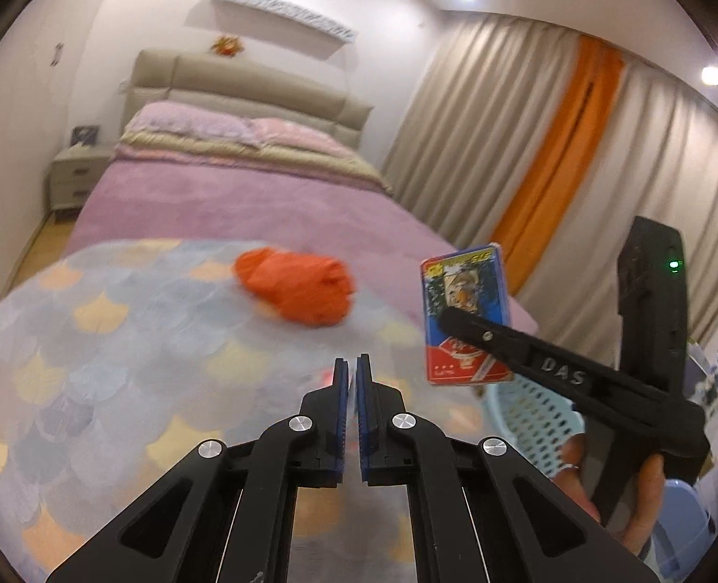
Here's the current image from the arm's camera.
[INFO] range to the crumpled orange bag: 0.28 metres
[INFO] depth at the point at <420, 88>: 2.21 metres
